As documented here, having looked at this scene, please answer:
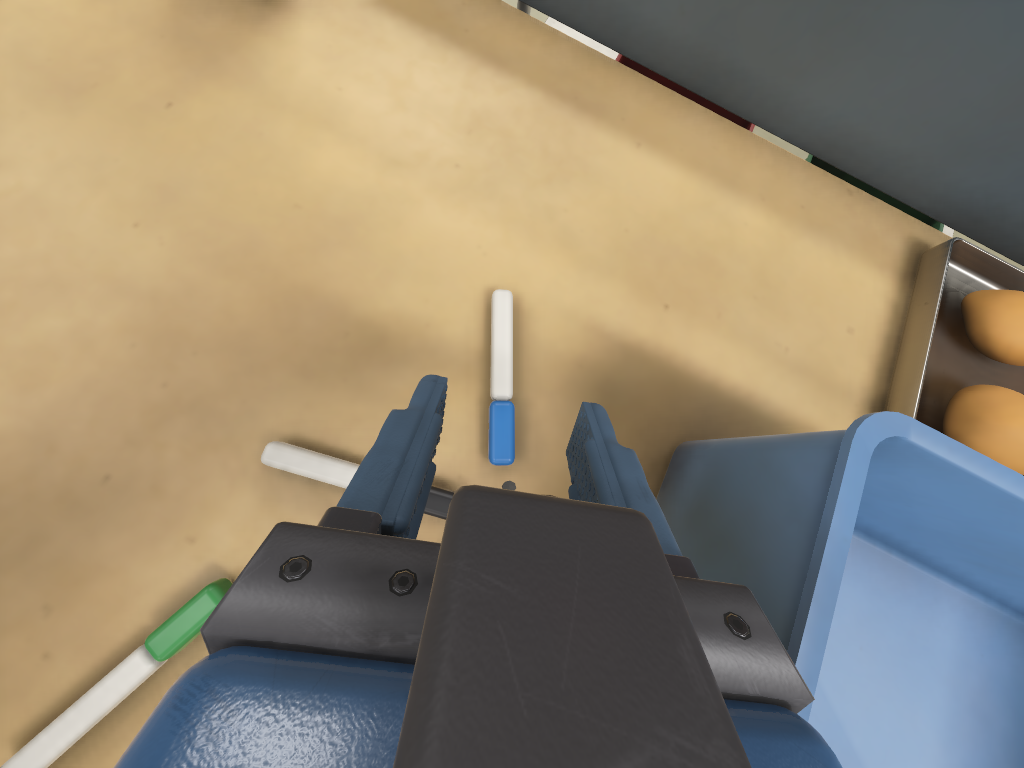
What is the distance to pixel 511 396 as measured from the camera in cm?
25.6

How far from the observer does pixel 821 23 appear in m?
0.27

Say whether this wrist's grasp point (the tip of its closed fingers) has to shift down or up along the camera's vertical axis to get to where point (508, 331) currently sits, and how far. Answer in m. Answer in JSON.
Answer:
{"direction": "up", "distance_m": 0.052}

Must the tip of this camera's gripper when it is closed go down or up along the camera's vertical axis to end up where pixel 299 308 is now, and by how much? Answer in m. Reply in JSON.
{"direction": "up", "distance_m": 0.070}

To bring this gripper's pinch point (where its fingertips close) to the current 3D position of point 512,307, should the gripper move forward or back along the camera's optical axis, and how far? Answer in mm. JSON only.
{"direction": "forward", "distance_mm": 112}

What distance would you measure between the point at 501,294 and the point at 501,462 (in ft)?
0.40

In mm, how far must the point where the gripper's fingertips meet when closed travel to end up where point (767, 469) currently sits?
132

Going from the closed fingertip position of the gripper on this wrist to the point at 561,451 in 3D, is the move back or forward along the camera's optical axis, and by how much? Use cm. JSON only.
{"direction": "forward", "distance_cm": 10.8}

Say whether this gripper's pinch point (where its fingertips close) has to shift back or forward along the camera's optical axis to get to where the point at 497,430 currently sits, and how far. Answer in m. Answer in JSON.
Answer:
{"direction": "forward", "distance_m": 0.088}

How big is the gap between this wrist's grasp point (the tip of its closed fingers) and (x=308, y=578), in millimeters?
105

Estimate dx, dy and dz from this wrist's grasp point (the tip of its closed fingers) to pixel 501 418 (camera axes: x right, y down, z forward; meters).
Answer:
(-0.006, 0.010, 0.090)

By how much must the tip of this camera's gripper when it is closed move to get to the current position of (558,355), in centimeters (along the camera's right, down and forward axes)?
(3.7, -3.6, 12.3)

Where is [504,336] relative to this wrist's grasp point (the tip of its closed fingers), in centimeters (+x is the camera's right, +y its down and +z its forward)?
(-0.5, -4.9, 10.4)

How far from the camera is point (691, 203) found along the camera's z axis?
323 mm

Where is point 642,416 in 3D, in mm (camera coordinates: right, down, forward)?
(101, 25, 278)

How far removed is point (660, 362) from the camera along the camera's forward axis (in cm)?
28.9

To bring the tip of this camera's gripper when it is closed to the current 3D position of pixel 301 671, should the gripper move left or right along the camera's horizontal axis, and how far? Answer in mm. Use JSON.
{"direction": "left", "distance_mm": 27}

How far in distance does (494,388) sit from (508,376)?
1.3 centimetres

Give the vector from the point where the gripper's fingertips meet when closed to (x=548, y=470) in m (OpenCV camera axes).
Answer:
(0.027, 0.049, 0.104)
